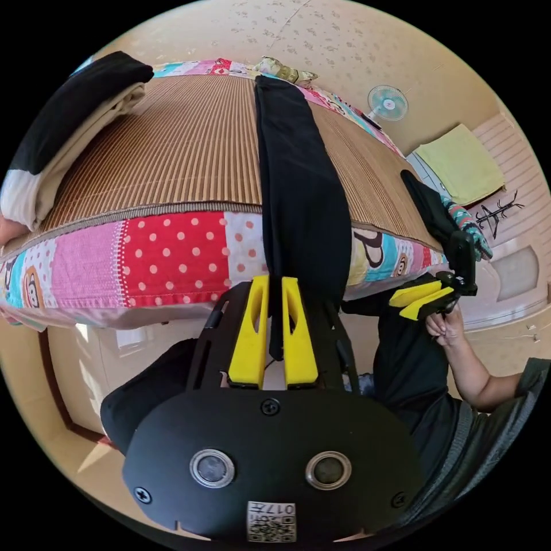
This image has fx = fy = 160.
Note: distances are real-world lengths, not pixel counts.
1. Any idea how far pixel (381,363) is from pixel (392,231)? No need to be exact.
About 18 in apart.
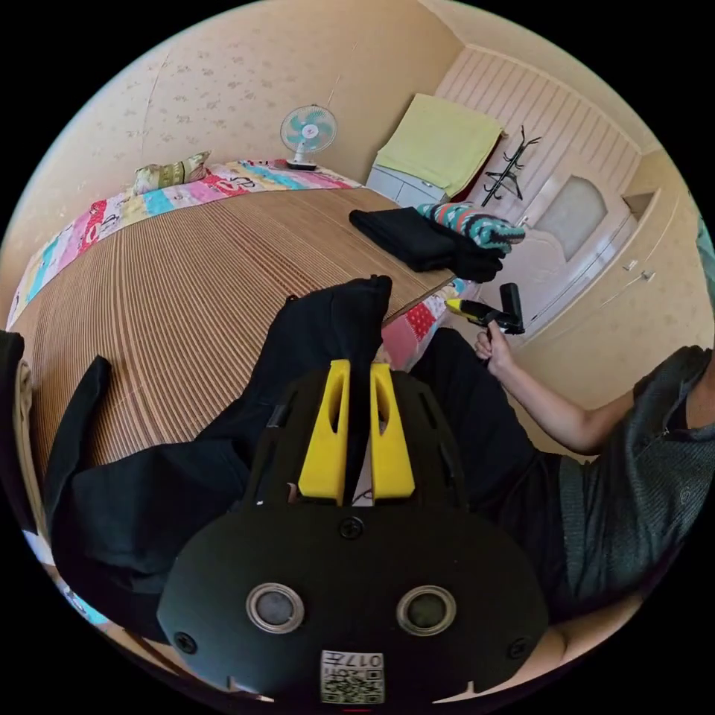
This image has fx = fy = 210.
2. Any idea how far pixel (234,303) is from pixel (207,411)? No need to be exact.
About 10 in apart.
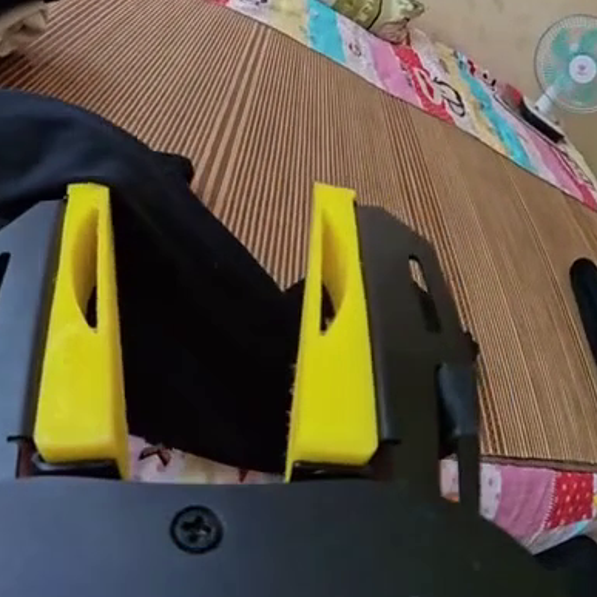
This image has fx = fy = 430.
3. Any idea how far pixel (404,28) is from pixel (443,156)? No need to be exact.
About 36 in apart.
